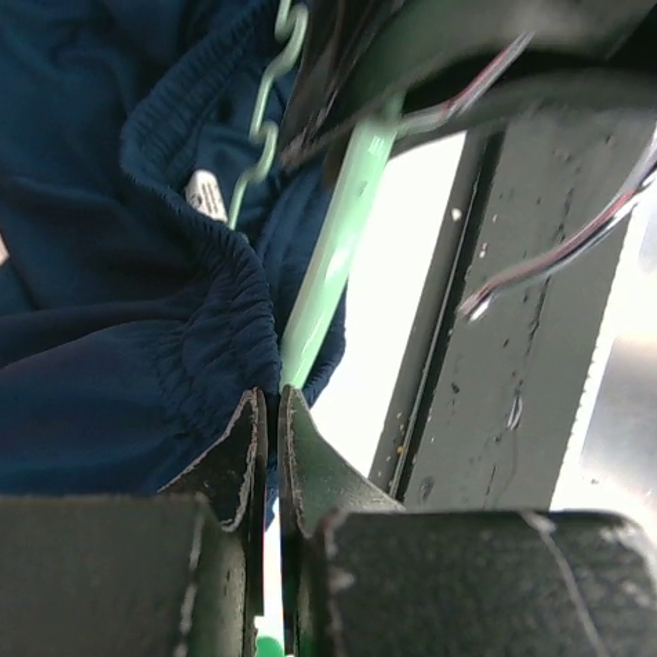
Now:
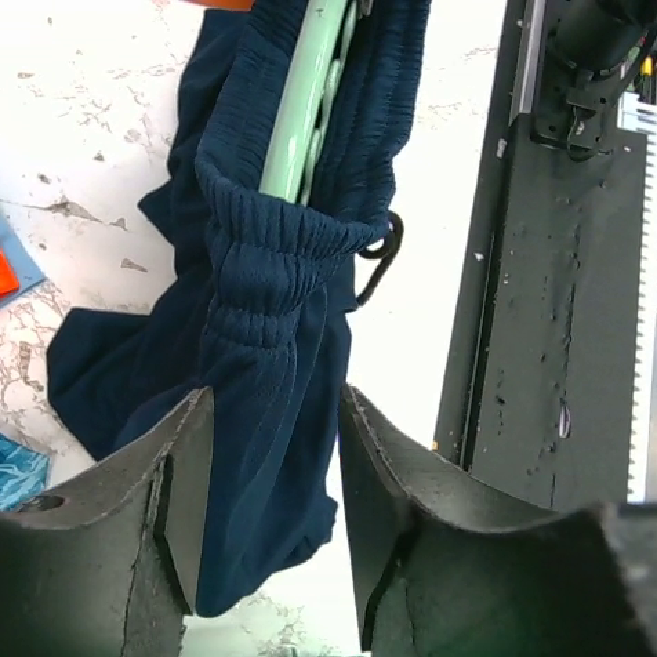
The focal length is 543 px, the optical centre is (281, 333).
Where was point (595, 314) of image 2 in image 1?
[567, 295]
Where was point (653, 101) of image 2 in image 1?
out of view
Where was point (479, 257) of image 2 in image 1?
[456, 216]
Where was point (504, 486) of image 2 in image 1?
[445, 475]
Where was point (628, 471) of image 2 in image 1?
[563, 457]
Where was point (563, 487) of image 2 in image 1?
[501, 476]
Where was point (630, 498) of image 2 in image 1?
[559, 484]
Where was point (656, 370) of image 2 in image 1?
[610, 361]
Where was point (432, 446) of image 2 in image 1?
[380, 436]
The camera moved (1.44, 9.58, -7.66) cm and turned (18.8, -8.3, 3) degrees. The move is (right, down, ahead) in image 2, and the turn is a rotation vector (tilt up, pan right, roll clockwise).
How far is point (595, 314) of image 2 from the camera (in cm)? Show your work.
Same point in image 1: (567, 295)
Lens distortion: small
With the camera's turn undone = (567, 295) rotated by (-18.8, 8.3, -3) degrees = (690, 462)
Parallax in y = 462 - 314 = 148 px
Pixels from centre = 462 - 333 = 129 px
Depth = (focal length * move down - pixels from centre * move ahead) / parallax = (543 * 9.58 - 129 * (-7.66)) / 148 = (5201.94 - (-988.14)) / 148 = 6190.08 / 148 = 41.8 cm
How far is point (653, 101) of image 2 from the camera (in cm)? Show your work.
Same point in image 1: out of view, so can't triangulate
Depth ~ 47.2 cm
